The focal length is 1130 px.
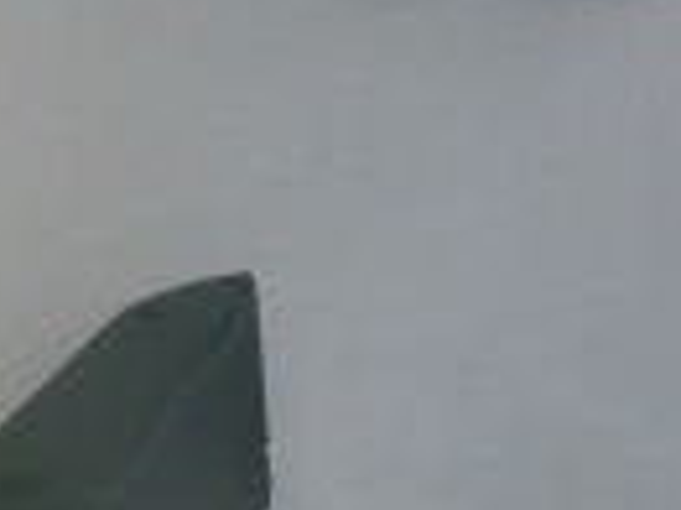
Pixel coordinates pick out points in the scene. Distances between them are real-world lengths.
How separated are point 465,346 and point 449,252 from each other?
0.068 ft

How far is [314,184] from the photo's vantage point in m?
0.206

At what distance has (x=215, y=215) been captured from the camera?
0.205 metres

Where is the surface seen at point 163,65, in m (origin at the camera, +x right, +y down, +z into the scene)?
(-0.034, -0.039, 0.242)

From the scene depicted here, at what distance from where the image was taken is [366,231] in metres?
0.194

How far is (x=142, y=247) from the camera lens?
0.668 ft

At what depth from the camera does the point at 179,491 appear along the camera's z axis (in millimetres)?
79

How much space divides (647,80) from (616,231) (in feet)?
0.132

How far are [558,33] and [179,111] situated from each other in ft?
0.248

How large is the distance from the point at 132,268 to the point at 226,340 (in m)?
0.114

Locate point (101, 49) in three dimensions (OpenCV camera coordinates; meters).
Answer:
(-0.048, -0.043, 0.251)

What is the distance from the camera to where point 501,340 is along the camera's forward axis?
17.0 cm

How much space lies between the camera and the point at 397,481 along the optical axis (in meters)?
0.158

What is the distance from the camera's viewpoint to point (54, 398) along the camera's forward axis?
0.081 metres

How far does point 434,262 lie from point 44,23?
0.122 m

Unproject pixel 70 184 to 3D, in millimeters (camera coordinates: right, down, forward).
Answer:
(-48, -13, 221)

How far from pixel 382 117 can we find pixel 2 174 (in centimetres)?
7.1

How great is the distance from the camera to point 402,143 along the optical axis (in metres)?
0.208
